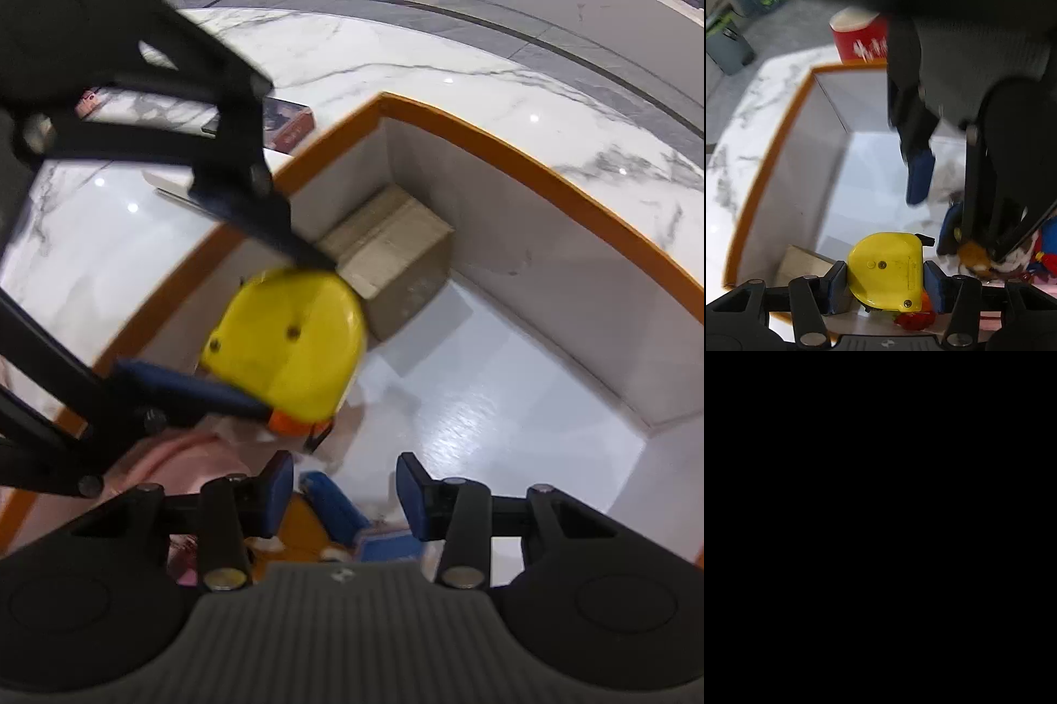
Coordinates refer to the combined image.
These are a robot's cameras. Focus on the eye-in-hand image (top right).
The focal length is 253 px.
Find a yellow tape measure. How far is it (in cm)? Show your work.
Pixel: (886, 270)
Edge pixels: (882, 232), (889, 311)
Apparent span = sqrt((889 - 882)**2 + (311 - 232)**2) = 79 px
Real span ~ 4.4 cm
Depth = focal length * real span / apparent span = 253 * 4.4 / 79 = 14.1 cm
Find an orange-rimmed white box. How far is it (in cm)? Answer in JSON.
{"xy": [770, 171], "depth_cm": 18.2}
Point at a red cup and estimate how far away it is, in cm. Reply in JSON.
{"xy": [860, 40], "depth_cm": 29.0}
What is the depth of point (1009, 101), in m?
0.069
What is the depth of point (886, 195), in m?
0.248
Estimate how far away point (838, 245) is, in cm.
23.9
